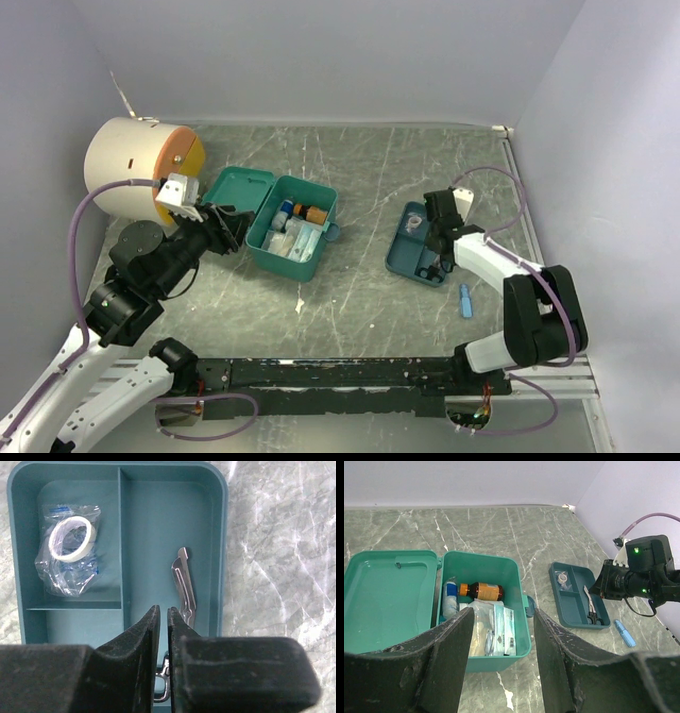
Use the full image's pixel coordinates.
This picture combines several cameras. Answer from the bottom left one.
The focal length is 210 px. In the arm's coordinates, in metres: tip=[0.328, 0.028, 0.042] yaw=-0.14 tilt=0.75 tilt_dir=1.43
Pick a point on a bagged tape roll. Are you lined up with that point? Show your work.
Bagged tape roll: pixel (71, 540)
Spot straight below the gripper: (168, 599)
Offset right in the image ≈ -0.081 m
Offset up in the image ≈ 0.051 m
Image right, in the arm's axes = (cos(yaw), sin(yaw)) = (cos(-0.14), sin(-0.14)) = (0.990, -0.140)
Image up, in the arm's axes = (-sin(yaw), cos(yaw)) = (0.140, 0.990)
Move = offset right × image right + offset up × image up = -0.081 × (0.990, -0.140) + 0.051 × (0.140, 0.990) = (-0.073, 0.062) m
Target = tip + move = (0.328, 0.028) + (-0.073, 0.062) = (0.255, 0.090) m
Length of the move = √((-0.073)² + 0.062²) = 0.096 m
Lined up (within 0.02 m)? 0.096 ≥ 0.02, so no
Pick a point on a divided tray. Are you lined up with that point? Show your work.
Divided tray: pixel (223, 540)
Spot straight below the gripper: (168, 599)
Offset right in the image ≈ 0.041 m
Offset up in the image ≈ 0.049 m
Image right, in the arm's axes = (cos(yaw), sin(yaw)) = (cos(-0.14), sin(-0.14)) = (0.990, -0.140)
Image up, in the arm's axes = (-sin(yaw), cos(yaw)) = (0.140, 0.990)
Move = offset right × image right + offset up × image up = 0.041 × (0.990, -0.140) + 0.049 × (0.140, 0.990) = (0.047, 0.043) m
Target = tip + move = (0.328, 0.028) + (0.047, 0.043) = (0.375, 0.071) m
Length of the move = √(0.047² + 0.043²) = 0.064 m
Lined up (within 0.02 m)? 0.064 ≥ 0.02, so no
